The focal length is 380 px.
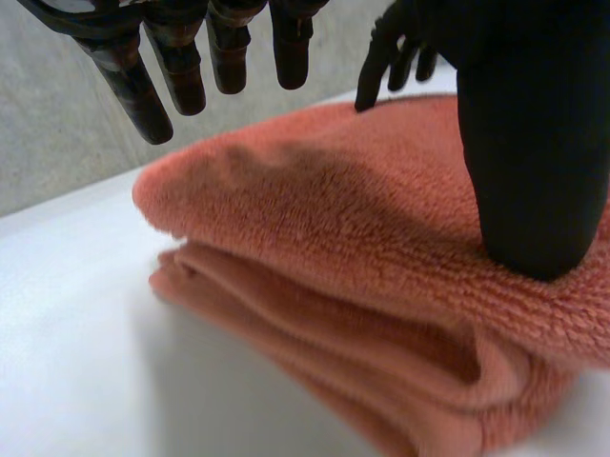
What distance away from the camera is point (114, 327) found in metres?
0.31

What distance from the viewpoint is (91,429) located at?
235 millimetres

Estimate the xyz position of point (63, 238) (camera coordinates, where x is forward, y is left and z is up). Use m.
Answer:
(0.436, 0.285, -0.008)

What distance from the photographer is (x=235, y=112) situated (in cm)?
68.1

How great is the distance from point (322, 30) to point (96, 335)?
2.227ft

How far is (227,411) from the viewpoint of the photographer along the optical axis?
0.24 metres

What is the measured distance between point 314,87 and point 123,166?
0.40 metres

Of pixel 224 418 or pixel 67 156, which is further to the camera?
pixel 67 156

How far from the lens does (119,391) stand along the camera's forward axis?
10.11 inches

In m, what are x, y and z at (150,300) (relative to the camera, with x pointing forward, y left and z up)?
(0.328, 0.137, -0.061)

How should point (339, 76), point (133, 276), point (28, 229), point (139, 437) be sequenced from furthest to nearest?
point (339, 76)
point (28, 229)
point (133, 276)
point (139, 437)

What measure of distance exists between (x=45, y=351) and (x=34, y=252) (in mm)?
173

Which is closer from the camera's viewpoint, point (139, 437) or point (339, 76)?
point (139, 437)

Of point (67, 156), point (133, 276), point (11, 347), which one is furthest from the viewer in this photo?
point (67, 156)

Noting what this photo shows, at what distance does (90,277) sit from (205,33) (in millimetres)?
454

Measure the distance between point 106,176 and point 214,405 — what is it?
0.48m

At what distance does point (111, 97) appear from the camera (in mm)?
569

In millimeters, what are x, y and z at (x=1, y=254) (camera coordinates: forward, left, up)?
(415, 341, -26)

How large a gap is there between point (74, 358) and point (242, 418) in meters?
0.15

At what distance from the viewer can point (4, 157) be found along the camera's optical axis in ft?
1.70

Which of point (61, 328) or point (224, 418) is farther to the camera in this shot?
point (61, 328)

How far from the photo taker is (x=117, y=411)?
0.801 ft

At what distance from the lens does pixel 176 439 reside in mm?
224
